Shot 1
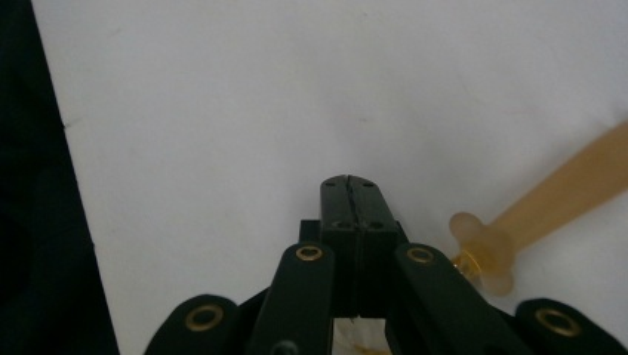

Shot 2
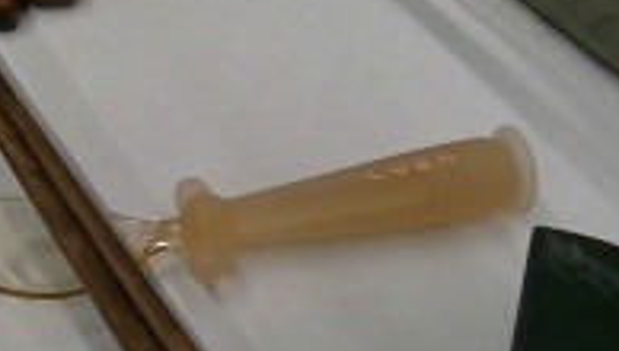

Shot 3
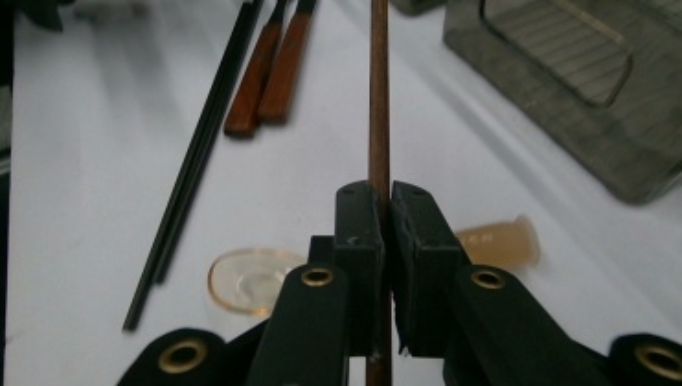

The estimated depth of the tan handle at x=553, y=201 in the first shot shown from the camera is 11.0 cm.
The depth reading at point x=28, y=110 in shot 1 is 20.1 cm.
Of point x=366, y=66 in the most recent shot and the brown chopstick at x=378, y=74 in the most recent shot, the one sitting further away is point x=366, y=66 in the most recent shot.
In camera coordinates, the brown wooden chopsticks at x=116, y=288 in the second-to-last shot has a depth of 14.1 cm.
